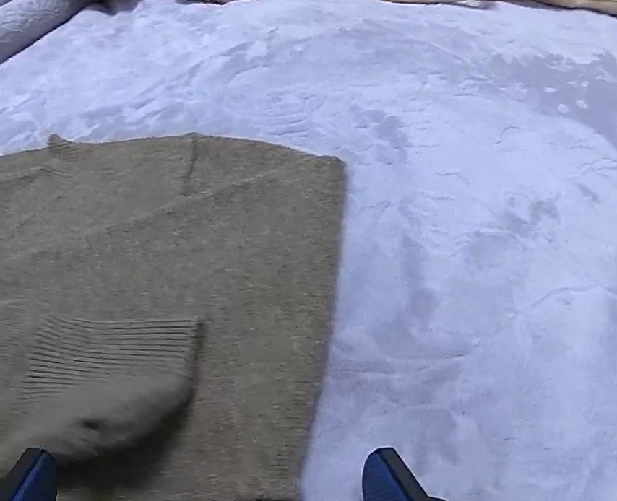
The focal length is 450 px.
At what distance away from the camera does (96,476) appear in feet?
0.42

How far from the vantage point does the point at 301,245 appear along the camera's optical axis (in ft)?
0.61

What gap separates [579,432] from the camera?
0.14m

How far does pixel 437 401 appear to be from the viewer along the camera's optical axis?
151mm

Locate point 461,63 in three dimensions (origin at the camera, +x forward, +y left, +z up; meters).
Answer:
(0.279, -0.111, 0.132)

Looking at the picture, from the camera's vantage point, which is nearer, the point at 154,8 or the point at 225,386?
the point at 225,386

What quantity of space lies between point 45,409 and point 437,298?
16.0 centimetres

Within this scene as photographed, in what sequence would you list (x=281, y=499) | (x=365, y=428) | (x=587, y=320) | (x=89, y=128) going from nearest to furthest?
1. (x=281, y=499)
2. (x=365, y=428)
3. (x=587, y=320)
4. (x=89, y=128)

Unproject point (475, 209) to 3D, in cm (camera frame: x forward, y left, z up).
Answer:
(20.5, -8.2, 2.2)

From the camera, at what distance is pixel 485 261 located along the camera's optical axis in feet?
0.61

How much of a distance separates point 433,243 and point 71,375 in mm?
161

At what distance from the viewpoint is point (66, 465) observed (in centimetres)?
12.7

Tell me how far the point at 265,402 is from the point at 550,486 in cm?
11.0

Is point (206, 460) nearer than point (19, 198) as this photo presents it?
Yes

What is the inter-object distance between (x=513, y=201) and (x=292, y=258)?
0.387ft

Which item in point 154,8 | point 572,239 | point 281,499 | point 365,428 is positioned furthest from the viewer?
point 154,8

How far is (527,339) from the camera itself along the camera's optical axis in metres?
0.16

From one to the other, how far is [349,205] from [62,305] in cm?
14.2

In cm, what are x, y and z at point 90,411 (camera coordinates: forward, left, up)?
(13.0, 7.3, -5.4)

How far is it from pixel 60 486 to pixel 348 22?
0.34 m

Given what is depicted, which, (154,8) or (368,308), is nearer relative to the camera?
(368,308)

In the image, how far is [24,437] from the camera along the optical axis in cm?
12.6

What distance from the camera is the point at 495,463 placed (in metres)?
0.13
